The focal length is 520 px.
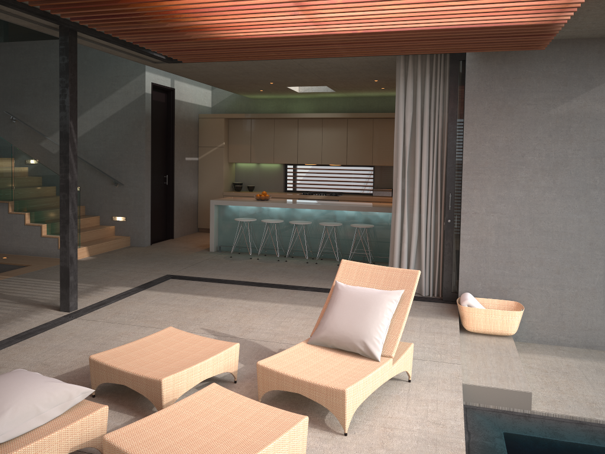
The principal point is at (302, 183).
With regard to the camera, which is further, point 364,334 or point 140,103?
point 140,103

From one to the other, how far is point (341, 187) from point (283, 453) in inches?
347

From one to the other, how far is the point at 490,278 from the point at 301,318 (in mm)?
2155

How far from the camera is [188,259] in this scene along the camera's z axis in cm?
838

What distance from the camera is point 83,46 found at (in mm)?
9629

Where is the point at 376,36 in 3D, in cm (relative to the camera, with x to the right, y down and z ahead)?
(68, -134, 478)

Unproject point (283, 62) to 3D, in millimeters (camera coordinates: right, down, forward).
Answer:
(-263, -1648, 7163)

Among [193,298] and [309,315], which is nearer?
[309,315]

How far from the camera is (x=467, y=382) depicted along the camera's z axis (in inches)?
170

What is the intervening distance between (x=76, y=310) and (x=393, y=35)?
4.25 meters

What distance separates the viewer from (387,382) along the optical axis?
3.91 meters

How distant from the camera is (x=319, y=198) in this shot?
34.8 ft

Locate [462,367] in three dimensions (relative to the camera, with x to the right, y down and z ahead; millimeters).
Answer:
(1419, 1629, 4618)

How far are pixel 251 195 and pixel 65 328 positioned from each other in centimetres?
624

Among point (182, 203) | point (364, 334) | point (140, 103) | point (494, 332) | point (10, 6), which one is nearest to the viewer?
point (364, 334)

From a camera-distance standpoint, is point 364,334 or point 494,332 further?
point 494,332

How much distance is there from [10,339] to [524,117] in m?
5.48

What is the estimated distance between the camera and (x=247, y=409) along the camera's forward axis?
287 centimetres

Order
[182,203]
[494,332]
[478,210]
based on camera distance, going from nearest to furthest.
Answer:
[494,332], [478,210], [182,203]

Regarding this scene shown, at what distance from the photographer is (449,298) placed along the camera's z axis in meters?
6.11

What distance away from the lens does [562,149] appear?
18.2 feet

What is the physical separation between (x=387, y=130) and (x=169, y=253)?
4.81 m

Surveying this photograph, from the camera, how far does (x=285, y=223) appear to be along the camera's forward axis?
8.87m
